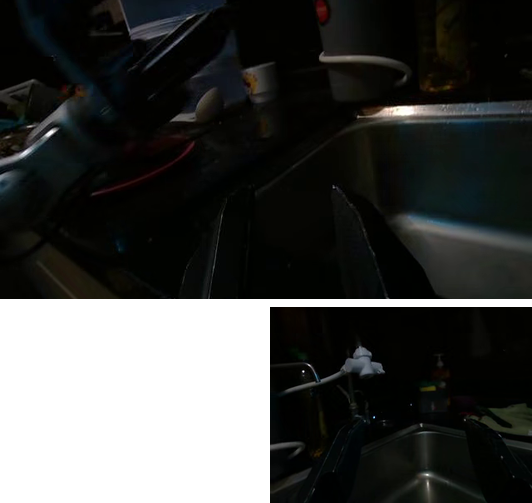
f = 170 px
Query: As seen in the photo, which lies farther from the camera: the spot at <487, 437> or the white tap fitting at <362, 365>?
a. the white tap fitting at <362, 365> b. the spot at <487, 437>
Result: a
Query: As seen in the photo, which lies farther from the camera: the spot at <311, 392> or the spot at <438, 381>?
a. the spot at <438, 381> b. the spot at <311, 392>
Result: a
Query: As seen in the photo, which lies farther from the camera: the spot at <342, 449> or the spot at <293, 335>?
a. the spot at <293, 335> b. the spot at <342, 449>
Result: a
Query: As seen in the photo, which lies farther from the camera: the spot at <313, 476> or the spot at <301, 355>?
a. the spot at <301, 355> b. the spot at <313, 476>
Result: a
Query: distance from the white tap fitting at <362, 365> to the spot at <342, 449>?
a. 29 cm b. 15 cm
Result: a
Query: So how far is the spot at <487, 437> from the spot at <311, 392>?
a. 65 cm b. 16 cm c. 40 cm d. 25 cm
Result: c
